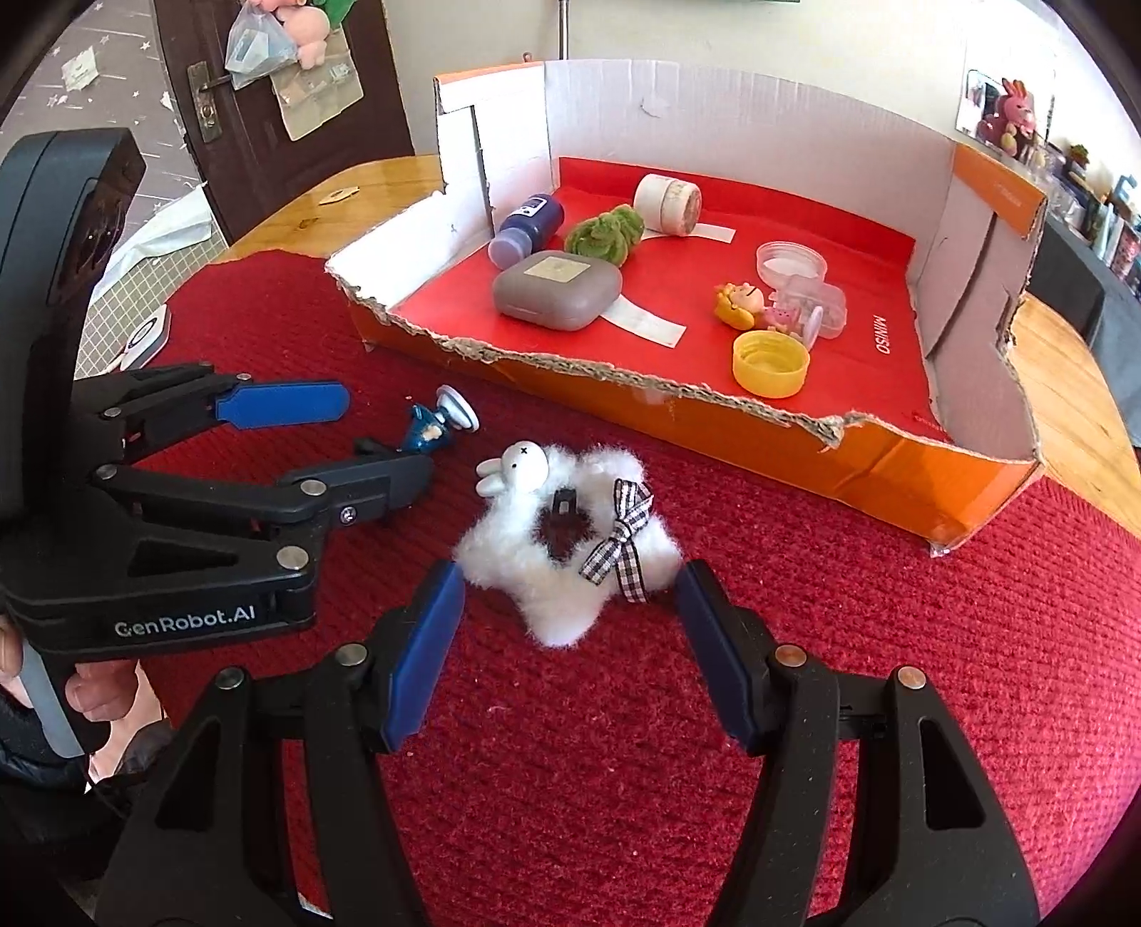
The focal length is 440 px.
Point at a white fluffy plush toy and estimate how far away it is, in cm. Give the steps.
Location: (627, 555)
Edges: (509, 447), (603, 604)
Apparent span = √((603 − 509)² + (604 − 447)²) = 183 px
Physical span ≈ 5.2 cm
Distance from the camera = focal length × physical span / apparent span = 440 × 5.2 / 183 = 12.5 cm
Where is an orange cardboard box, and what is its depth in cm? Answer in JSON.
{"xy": [901, 249], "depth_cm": 19.7}
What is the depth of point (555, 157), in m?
0.273
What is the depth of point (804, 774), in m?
0.042
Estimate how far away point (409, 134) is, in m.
1.269
